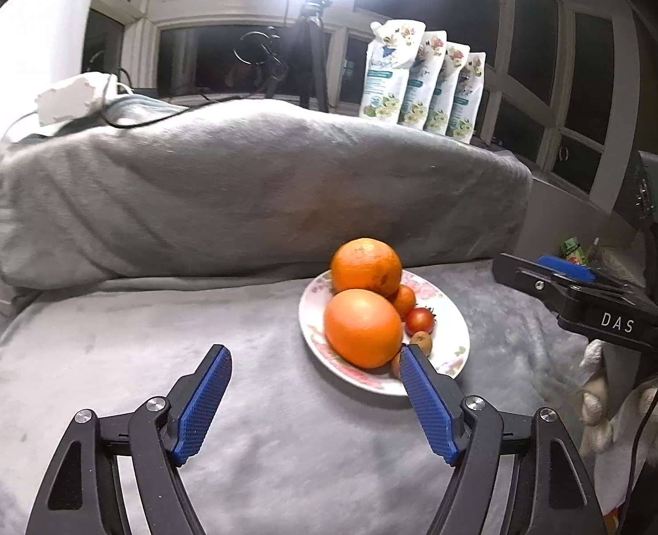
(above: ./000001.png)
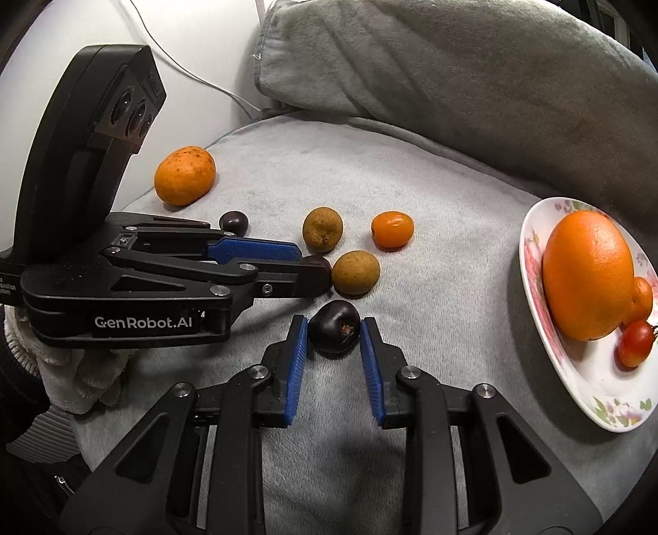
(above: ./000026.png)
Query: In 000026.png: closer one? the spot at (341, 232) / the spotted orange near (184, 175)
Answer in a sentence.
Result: Of the spotted orange near (184, 175) and the spot at (341, 232), the one nearer the lens is the spot at (341, 232).
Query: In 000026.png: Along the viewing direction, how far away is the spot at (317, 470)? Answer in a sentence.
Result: In camera coordinates, the spot at (317, 470) has a depth of 3.3 in.
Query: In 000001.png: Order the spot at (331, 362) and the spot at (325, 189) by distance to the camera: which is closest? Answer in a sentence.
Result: Between the spot at (331, 362) and the spot at (325, 189), the one that comes first in depth is the spot at (331, 362).
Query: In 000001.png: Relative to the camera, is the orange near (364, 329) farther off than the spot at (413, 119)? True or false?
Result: False.
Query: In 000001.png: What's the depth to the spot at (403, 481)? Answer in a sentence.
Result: The z-distance from the camera to the spot at (403, 481) is 6.1 in.
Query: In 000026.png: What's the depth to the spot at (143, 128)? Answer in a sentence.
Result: By my estimate, the spot at (143, 128) is 3.8 in from the camera.
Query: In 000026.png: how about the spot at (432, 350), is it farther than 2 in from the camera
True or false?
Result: True.
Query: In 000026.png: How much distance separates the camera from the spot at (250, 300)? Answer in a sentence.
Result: The camera is separated from the spot at (250, 300) by 4.0 in.
